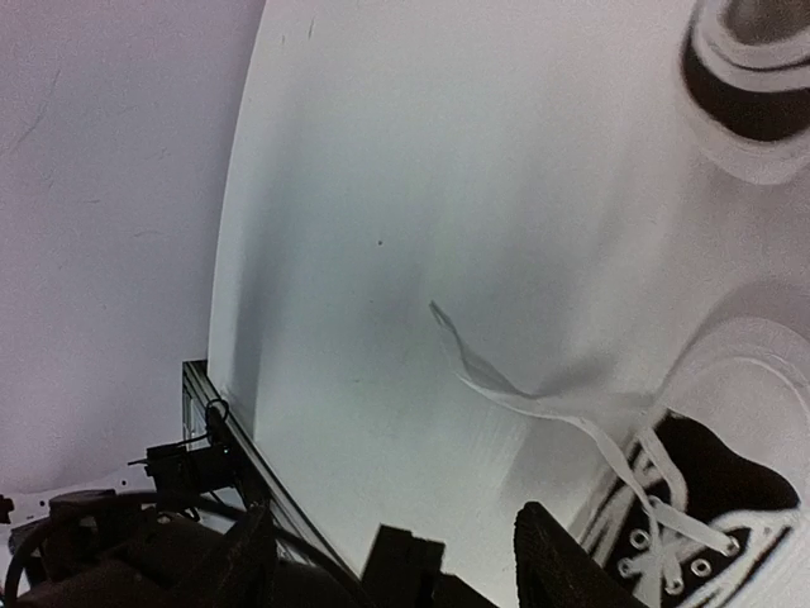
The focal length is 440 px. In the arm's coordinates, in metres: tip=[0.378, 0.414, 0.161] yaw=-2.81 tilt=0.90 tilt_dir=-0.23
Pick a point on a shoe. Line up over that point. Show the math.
Shoe: at (696, 522)
Spot straight below the gripper: (623, 395)
Gap right in the image ≈ 0.054 m
Gap up in the image ≈ -0.039 m
Image right, in the arm's axes = (cos(yaw), sin(yaw)) = (cos(-2.81), sin(-2.81)) = (-0.946, -0.326)
Image up, in the arm's axes = (-sin(yaw), cos(yaw)) = (0.326, -0.946)
Move = gap right · image right + gap up · image up = 0.054 · (-0.946, -0.326) + (-0.039) · (0.326, -0.946) = (-0.064, 0.019) m
New position = tip + move = (0.378, 0.414) + (-0.064, 0.019) = (0.314, 0.433) m
Distance to move = √((-0.064)² + 0.019²) = 0.067 m
Lined up before moving (within 0.02 m)? 0.067 ≥ 0.02, so no
